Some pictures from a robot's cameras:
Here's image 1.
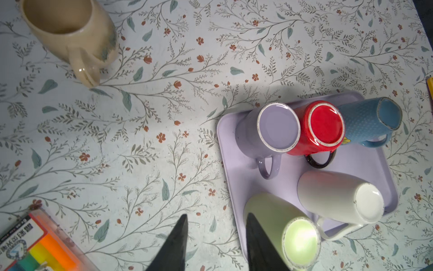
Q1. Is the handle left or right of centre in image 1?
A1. Left.

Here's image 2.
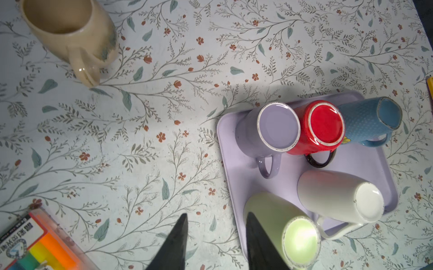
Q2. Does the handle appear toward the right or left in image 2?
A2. Left.

